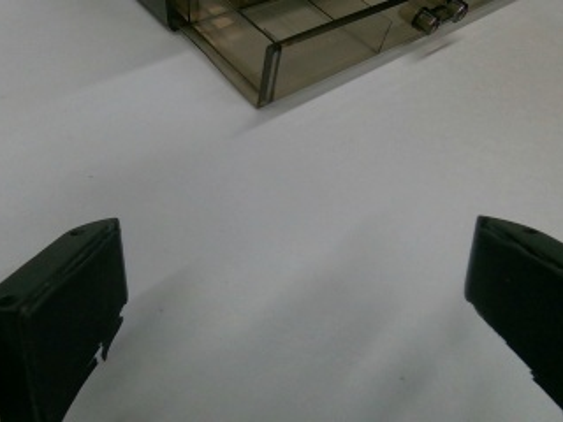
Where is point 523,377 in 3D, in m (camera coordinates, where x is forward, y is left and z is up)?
(0.119, -0.072, -0.050)

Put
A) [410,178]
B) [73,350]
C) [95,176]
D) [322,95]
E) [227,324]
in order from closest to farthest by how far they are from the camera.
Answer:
1. [73,350]
2. [227,324]
3. [95,176]
4. [410,178]
5. [322,95]

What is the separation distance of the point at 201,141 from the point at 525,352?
0.405 feet

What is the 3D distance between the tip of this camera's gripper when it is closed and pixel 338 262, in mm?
27

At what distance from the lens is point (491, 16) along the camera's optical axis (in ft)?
0.805

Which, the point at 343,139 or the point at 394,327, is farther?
the point at 343,139

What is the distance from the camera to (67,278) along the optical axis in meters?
0.063

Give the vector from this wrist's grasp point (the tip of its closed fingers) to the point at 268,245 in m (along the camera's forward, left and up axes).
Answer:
(0.017, 0.006, -0.004)

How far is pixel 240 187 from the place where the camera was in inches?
5.62

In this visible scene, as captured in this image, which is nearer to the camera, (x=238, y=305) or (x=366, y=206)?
(x=238, y=305)

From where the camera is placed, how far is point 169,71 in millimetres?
175

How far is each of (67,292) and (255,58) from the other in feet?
0.417

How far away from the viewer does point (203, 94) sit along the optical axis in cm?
16.9

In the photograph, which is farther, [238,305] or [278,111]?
[278,111]

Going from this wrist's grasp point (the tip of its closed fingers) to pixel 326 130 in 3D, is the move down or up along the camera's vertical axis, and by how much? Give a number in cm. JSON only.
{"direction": "up", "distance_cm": 4.2}

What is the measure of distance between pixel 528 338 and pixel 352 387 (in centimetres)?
4.9

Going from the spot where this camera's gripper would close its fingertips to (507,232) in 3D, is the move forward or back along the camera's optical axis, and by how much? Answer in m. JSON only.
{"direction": "back", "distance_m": 0.031}

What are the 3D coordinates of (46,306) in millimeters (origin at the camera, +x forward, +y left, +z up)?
(58, 37, -15)

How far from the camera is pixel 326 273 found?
12.8 centimetres

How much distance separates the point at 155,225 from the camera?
0.129m

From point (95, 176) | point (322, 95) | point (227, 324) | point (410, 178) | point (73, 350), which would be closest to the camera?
point (73, 350)

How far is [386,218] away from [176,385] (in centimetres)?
9.1

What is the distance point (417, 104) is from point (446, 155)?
33 mm

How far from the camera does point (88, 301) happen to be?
7.0 cm

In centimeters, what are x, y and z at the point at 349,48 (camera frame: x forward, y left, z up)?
(18.1, -3.1, 7.6)

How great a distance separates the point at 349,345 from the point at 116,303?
6.9 centimetres

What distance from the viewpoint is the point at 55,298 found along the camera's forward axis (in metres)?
0.060
